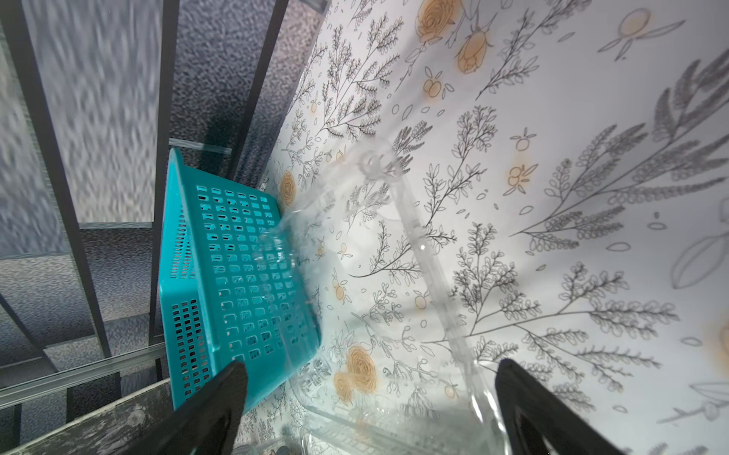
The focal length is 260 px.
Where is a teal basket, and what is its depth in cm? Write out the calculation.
Location: (231, 299)
Endpoints: (221, 177), (251, 408)
Size in the image = √((251 − 221)² + (408 − 177)²) = 233 px
True size ≈ 20.7 cm
Distance from the camera = focal length × true size / size in the image = 260 × 20.7 / 233 = 23.1 cm
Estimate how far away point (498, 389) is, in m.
0.099
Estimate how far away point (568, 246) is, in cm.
11.7
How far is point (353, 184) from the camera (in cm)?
22.1
